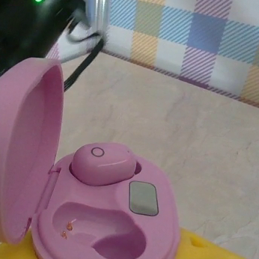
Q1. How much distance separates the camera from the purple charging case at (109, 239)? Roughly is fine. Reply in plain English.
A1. I'd say 3 in.

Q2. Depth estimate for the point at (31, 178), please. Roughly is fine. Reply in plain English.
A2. Around 4 in.

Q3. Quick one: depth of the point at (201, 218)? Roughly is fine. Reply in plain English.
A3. It's 17 in away.

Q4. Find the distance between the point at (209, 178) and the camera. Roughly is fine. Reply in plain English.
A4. 20 in, roughly.

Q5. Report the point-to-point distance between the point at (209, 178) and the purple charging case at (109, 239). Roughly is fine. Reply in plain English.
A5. It comes to 18 in.

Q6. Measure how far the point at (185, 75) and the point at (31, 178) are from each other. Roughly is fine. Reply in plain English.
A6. Estimated: 32 in.

